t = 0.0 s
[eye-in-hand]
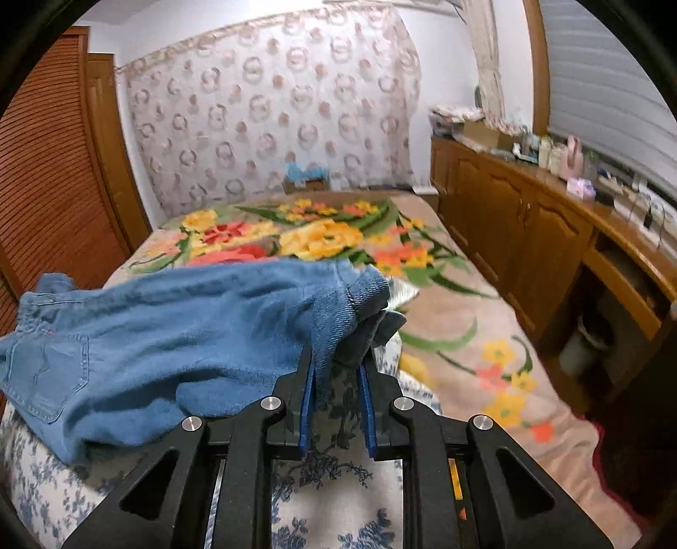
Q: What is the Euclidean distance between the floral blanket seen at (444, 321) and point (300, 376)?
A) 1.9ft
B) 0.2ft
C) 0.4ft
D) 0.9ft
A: A) 1.9ft
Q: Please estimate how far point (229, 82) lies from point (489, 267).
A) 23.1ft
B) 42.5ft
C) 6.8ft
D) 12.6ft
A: C) 6.8ft
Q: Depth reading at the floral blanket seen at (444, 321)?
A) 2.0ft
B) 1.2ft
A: A) 2.0ft
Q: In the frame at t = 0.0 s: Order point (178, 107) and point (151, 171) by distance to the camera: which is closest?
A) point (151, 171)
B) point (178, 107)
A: B) point (178, 107)
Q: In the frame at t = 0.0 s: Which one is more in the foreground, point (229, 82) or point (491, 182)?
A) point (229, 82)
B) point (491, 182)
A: B) point (491, 182)
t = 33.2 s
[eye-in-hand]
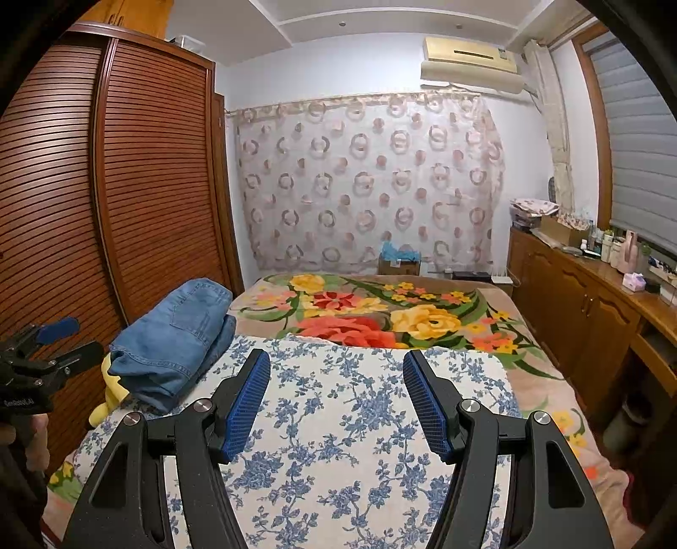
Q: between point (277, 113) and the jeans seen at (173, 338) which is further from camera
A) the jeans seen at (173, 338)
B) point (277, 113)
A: B) point (277, 113)
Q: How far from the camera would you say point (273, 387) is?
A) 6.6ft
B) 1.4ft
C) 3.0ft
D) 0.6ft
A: B) 1.4ft
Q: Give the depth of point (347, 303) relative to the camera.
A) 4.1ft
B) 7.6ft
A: A) 4.1ft
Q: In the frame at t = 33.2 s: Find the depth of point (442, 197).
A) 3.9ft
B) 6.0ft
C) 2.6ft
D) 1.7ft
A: B) 6.0ft
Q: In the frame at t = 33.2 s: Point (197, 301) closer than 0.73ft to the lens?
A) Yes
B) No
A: B) No
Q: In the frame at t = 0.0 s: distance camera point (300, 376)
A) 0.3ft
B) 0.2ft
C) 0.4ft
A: A) 0.3ft
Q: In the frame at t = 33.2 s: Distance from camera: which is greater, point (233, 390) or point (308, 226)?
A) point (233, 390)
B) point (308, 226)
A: B) point (308, 226)
